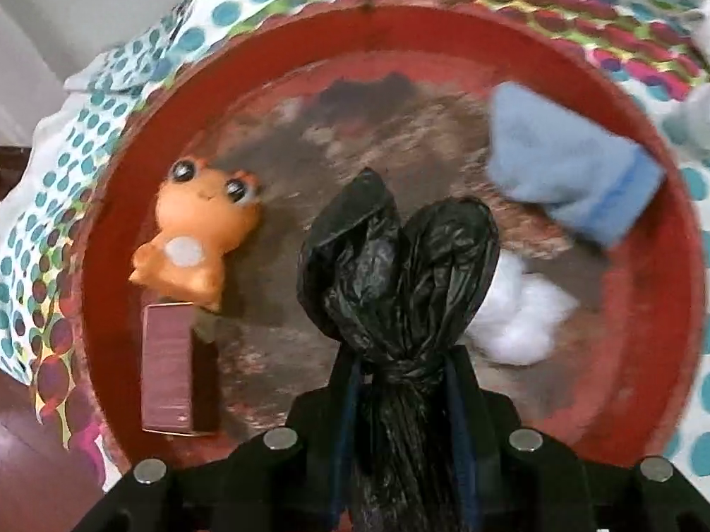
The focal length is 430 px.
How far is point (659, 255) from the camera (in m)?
0.195
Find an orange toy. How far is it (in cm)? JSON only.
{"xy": [197, 233], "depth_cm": 18.8}
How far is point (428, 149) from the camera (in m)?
0.243
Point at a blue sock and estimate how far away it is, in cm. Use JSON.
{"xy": [572, 177], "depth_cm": 19.4}
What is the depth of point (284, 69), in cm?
27.0
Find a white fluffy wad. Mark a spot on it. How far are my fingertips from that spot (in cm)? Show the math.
Where the fingertips would meet: at (400, 353), depth: about 13.1 cm
White fluffy wad: at (522, 318), depth: about 17.3 cm
Forward = object depth - fingertip depth = 17.3 - 13.1 = 4.2 cm
Right of the fingertips: about 5.0 cm
Down from the fingertips: about -0.2 cm
Straight-line distance = sqrt(forward^2 + right^2 + down^2) = sqrt(4.2^2 + 5.0^2 + (-0.2)^2) = 6.5 cm
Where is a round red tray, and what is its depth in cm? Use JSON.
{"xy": [503, 41], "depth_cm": 24.4}
